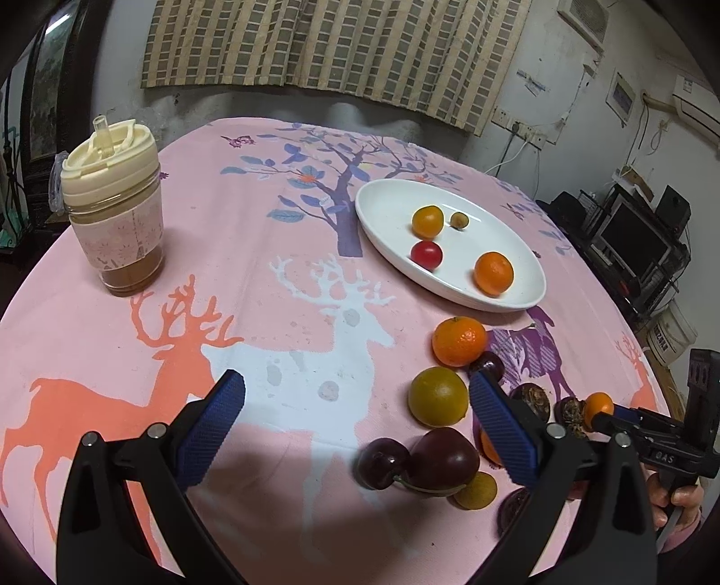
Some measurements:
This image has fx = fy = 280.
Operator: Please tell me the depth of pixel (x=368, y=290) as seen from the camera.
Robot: 9 in
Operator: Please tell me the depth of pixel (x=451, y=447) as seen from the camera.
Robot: 5 in
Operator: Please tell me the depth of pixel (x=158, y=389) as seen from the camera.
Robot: 5 in
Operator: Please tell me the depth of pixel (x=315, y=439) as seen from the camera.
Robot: 6 in
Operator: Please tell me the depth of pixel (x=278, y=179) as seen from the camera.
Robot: 14 in
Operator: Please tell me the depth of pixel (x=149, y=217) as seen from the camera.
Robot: 6 in
